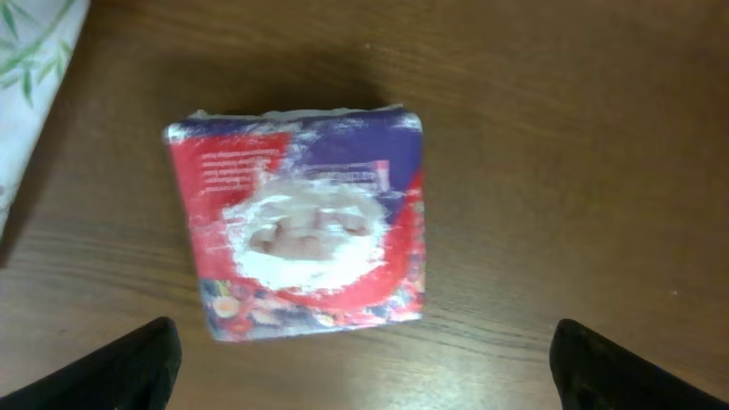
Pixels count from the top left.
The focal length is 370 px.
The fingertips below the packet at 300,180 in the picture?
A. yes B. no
A. yes
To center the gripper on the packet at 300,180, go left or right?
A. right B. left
B. left
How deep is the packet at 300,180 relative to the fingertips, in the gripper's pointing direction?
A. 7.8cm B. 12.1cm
A. 7.8cm
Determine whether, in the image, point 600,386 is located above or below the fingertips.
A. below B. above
A. below
